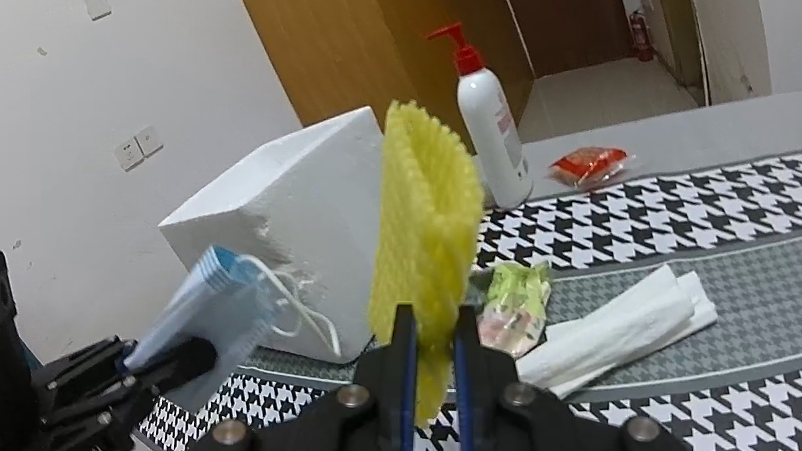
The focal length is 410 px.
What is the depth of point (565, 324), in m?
0.263
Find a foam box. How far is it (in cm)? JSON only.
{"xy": [294, 225], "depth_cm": 27.8}
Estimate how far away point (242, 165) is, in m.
0.419
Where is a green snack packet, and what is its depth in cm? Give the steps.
Location: (513, 311)
Edge pixels: (484, 301), (546, 312)
Size in the image = √((546 - 484)² + (312 - 301)²) = 63 px
True size ≈ 4.3 cm
Distance from the camera = focal length · true size / size in the image = 410 · 4.3 / 63 = 28.0 cm
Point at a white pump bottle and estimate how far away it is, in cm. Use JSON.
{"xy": [493, 132], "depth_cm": 39.2}
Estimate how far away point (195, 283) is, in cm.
16.0
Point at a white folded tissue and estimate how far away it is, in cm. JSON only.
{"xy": [619, 338], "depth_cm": 21.2}
